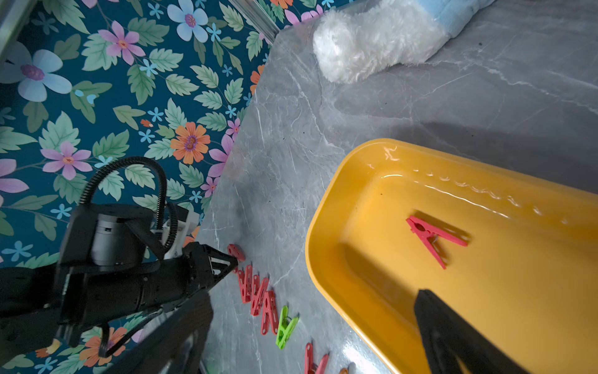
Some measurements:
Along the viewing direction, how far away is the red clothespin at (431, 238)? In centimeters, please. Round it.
22cm
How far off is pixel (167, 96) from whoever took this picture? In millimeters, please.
489mm
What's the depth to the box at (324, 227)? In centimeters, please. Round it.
25cm
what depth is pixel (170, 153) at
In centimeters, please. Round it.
52cm
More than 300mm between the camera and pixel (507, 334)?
no
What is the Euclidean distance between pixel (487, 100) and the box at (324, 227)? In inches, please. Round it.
9in
